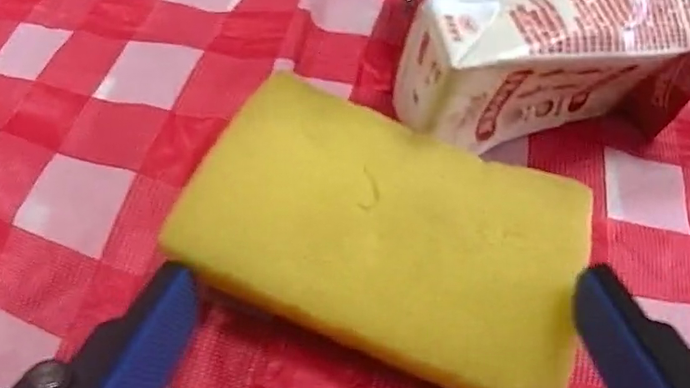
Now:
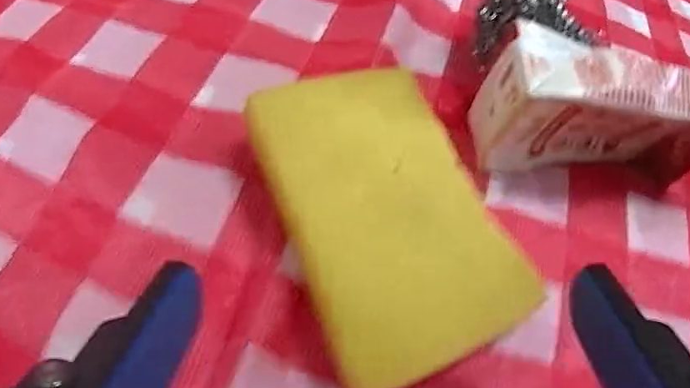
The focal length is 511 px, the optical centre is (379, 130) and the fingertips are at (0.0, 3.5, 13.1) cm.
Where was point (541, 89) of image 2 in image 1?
[470, 58]
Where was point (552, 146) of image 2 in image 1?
[504, 121]
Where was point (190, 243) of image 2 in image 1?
[83, 250]
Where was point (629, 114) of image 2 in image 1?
[594, 63]
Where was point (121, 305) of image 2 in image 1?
[21, 320]
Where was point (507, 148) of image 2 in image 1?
[447, 135]
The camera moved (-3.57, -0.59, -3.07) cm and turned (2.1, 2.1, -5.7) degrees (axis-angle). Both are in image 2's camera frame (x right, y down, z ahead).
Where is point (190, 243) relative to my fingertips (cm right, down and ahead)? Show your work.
In image 1: (83, 250)
Lens distortion: too large to triangulate
Estimated depth ~ 15.6 cm
Right of the camera ~ -6.2 cm
Down from the camera ~ 3.7 cm
Offset = (right, down, depth) - fingertips = (-6.2, 3.7, 15.6) - (0.0, 3.5, 13.1) = (-6.2, 0.2, 2.5) cm
Would closing now pinch that exact spot? no
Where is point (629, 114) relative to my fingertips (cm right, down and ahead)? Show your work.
In image 1: (594, 63)
Lens distortion: too large to triangulate
Estimated depth ~ 17.4 cm
Right of the camera ~ 9.3 cm
Down from the camera ~ -0.6 cm
Offset = (right, down, depth) - fingertips = (9.3, -0.6, 17.4) - (0.0, 3.5, 13.1) = (9.3, -4.1, 4.3) cm
Would closing now pinch that exact spot? no
